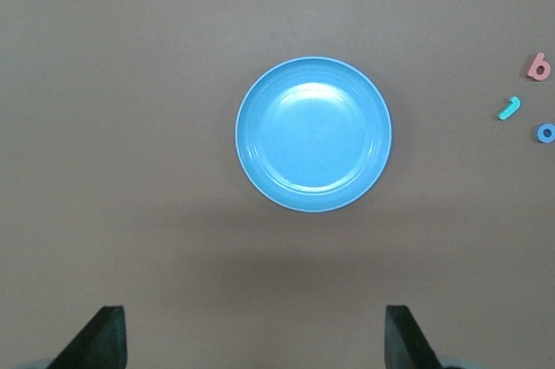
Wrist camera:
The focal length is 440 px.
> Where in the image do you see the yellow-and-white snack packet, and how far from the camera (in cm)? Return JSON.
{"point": null, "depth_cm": null}
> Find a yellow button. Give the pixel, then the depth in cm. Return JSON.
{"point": null, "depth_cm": null}
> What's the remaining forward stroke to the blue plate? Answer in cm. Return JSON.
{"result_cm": 41.5}
